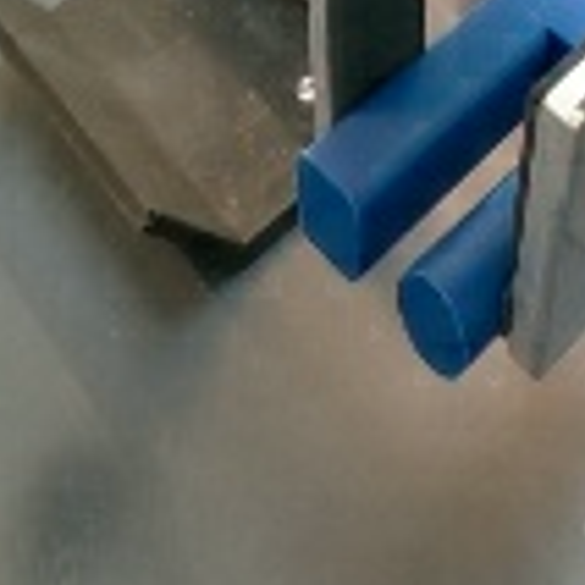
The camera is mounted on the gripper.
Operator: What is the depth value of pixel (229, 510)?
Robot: About 234 millimetres.
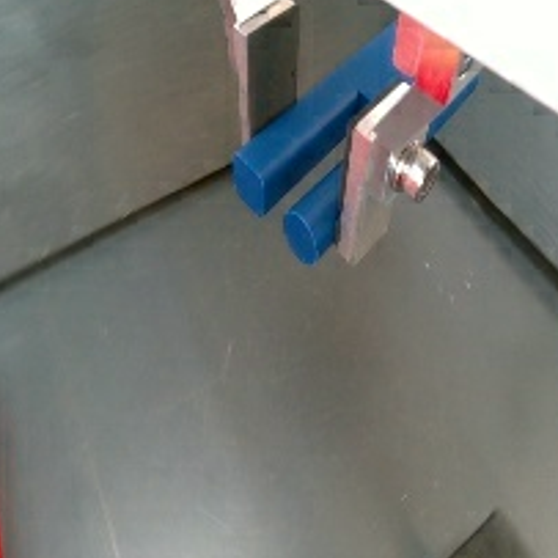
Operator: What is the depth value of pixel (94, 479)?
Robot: About 197 millimetres.
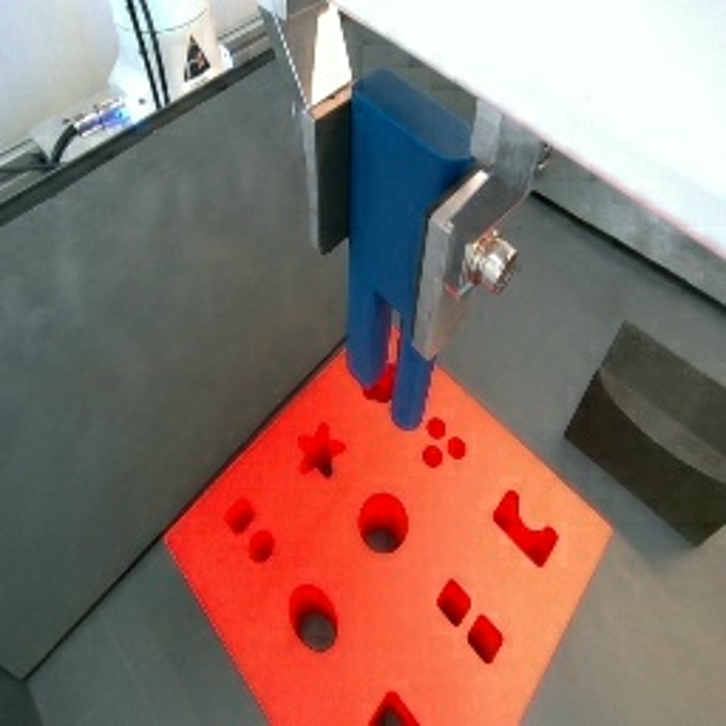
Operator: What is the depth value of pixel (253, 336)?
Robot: About 407 millimetres.
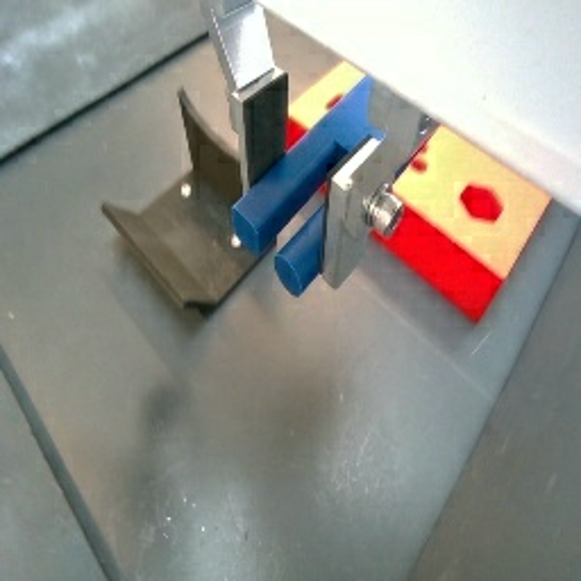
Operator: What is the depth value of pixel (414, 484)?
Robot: About 245 millimetres.
